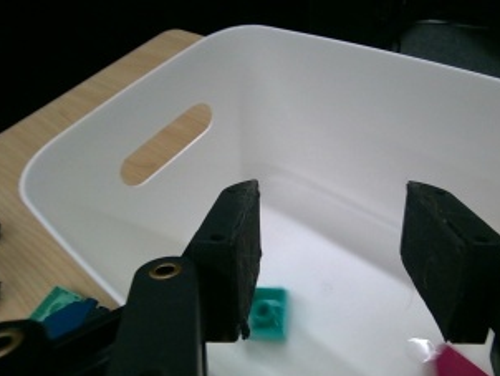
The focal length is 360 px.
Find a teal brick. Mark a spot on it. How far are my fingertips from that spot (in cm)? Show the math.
Where the fingertips would meet: at (330, 219), depth ≈ 11.2 cm
Teal brick: at (270, 313), depth ≈ 25.7 cm
Ahead = object depth − fingertip depth = 25.7 − 11.2 = 14.5 cm
Right of the fingertips ≈ -3.1 cm
Down from the fingertips ≈ 7.6 cm
Straight-line distance = √(ahead² + right² + down²) = √(14.5² + (-3.1)² + 7.6²) = 16.7 cm
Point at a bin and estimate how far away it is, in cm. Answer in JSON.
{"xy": [366, 57], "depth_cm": 21.3}
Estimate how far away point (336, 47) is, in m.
0.221
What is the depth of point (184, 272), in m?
0.068
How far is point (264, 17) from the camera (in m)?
1.225
